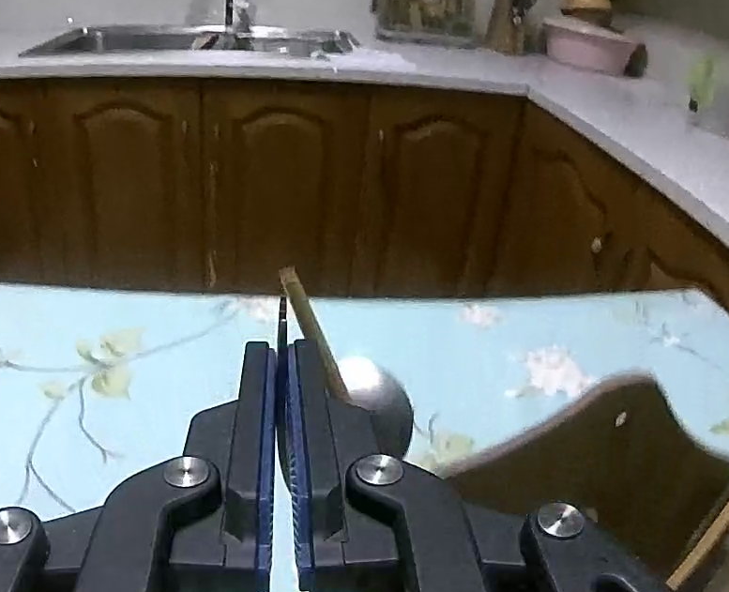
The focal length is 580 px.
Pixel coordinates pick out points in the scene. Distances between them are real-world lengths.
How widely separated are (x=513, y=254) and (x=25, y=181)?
45.13 inches

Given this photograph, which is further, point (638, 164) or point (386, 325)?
point (638, 164)

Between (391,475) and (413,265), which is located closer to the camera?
(391,475)

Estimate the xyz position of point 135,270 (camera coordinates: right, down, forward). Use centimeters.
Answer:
(-54.6, -5.2, 131.3)

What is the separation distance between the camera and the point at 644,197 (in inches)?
32.77

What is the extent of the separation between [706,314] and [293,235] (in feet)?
3.157

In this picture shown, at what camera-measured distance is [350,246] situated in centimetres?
136.7

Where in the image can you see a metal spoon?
(371, 399)

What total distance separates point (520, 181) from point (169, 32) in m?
1.016

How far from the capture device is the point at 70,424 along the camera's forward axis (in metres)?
0.334

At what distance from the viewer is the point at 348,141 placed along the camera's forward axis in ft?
4.004

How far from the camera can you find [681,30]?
132.9 cm

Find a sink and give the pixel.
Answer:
[192,39]

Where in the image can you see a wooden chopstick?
[310, 319]

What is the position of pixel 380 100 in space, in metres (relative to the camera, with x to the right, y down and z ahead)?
(0.040, -0.411, 1.182)

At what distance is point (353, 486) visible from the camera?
79 millimetres

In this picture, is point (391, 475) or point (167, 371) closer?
point (391, 475)

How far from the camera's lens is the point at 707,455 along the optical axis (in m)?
0.177

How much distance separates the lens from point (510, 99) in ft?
4.006

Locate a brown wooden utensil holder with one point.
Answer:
[629, 460]

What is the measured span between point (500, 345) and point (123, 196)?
3.333 ft
